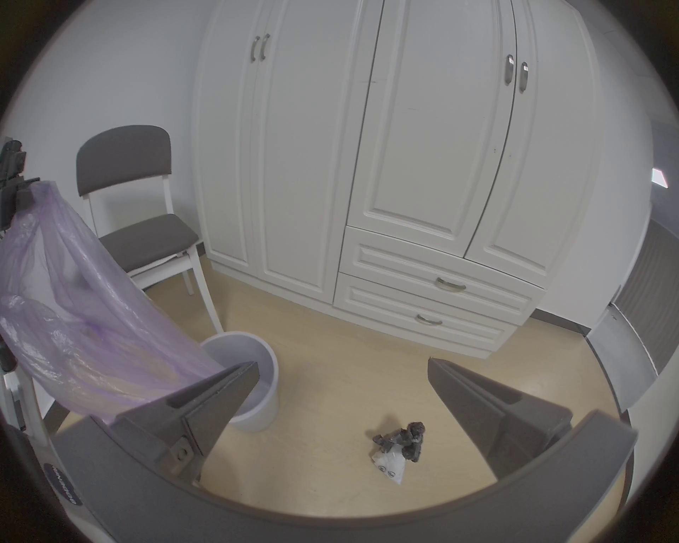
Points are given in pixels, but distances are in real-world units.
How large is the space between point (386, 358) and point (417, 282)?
335 mm

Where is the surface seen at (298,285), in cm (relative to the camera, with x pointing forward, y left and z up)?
(80.2, 18.2, -5.8)

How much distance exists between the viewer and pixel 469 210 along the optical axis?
45.4cm

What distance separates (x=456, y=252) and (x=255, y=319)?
32.79 inches

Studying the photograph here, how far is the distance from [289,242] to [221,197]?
0.391 metres

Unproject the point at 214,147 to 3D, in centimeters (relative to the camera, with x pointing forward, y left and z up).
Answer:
(58.2, 52.3, 51.9)

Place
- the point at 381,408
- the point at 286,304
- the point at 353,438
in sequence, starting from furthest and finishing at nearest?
the point at 286,304 > the point at 381,408 > the point at 353,438

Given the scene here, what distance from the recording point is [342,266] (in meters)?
0.681

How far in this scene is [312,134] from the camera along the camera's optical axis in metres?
0.478

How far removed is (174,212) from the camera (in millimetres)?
816

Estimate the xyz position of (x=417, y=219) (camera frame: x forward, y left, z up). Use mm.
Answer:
(519, -235, 160)

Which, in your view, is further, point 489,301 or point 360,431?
point 489,301

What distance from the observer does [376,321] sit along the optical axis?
77.7cm

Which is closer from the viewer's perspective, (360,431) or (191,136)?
(360,431)

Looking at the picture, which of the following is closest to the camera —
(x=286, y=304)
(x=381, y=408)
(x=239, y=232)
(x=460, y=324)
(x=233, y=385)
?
(x=233, y=385)

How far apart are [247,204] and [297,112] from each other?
15.74 inches

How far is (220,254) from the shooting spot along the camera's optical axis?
882 millimetres

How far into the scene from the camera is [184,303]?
2.415 feet

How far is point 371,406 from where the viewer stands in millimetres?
521

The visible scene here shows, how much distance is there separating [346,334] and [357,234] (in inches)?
17.00

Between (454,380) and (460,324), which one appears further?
(460,324)

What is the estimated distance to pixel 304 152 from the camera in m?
0.514

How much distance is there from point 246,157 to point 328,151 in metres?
0.329
